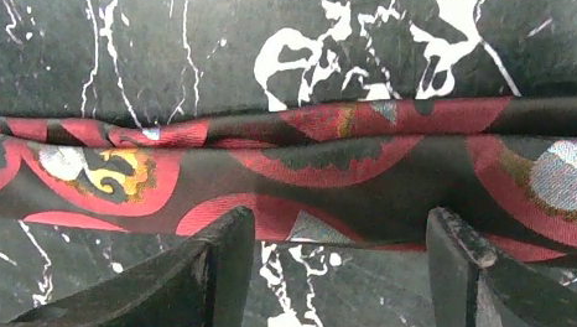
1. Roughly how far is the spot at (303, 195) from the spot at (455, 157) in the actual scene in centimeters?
4.5
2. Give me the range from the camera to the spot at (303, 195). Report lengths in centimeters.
15.3
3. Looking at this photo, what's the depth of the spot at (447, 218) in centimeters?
12.7
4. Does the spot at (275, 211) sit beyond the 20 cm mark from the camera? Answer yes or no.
No.
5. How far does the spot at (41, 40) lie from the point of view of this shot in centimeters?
18.6
